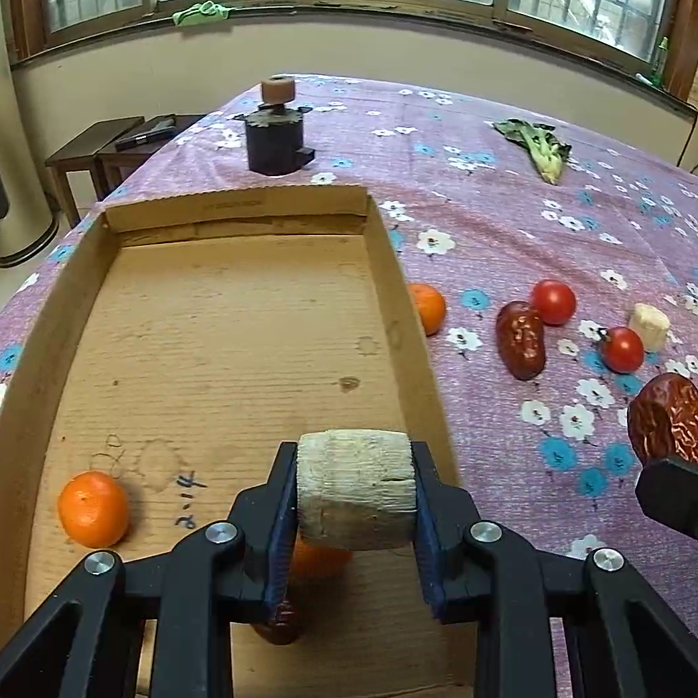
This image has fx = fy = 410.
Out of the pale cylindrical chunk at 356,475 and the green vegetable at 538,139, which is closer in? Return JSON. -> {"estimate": "pale cylindrical chunk"}
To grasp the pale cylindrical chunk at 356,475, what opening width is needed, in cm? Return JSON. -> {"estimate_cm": 2.9}
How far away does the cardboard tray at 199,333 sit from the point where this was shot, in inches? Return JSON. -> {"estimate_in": 9.1}
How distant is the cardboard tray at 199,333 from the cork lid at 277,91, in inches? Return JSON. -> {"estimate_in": 9.7}
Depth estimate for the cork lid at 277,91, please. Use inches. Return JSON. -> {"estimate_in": 12.7}
